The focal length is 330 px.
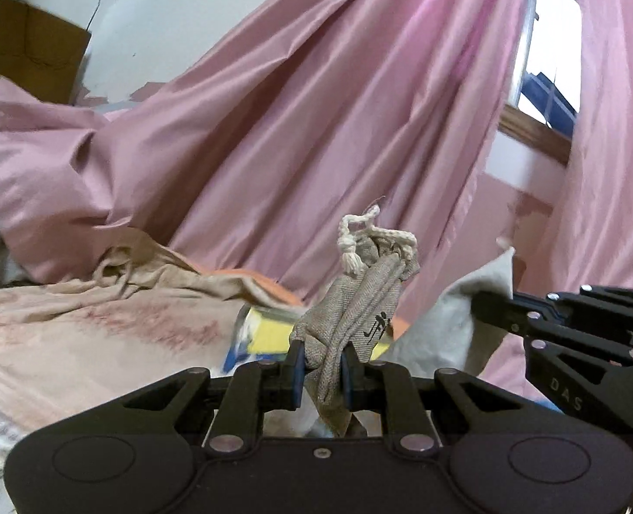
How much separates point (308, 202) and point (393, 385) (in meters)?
0.538

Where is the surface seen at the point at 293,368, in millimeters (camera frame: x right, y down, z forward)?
(-8, 38, 105)

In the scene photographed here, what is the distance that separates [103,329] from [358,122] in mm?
566

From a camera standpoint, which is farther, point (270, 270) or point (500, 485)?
point (270, 270)

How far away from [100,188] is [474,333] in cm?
43.9

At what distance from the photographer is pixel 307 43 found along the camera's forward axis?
0.457 m

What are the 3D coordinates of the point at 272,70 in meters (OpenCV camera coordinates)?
(-0.066, -0.275, 0.420)

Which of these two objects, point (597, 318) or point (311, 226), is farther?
point (311, 226)

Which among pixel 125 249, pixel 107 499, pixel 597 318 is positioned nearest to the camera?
pixel 107 499

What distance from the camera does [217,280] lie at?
493 mm

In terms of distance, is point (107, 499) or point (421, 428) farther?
point (421, 428)

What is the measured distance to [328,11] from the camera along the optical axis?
42.5 cm

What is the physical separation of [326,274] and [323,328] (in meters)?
0.466

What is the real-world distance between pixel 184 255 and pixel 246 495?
50.8 cm

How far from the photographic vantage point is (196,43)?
769mm

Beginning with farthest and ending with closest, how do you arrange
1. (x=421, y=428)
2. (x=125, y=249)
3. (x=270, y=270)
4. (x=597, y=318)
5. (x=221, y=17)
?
(x=221, y=17), (x=270, y=270), (x=125, y=249), (x=597, y=318), (x=421, y=428)

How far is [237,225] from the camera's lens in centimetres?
51.9

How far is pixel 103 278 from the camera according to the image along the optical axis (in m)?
0.406

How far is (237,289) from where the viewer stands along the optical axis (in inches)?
19.97

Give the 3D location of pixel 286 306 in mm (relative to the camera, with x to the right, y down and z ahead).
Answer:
(-49, 80, 525)

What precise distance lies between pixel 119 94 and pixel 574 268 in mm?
1343

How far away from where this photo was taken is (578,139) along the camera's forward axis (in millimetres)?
467

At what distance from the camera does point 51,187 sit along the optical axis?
285mm
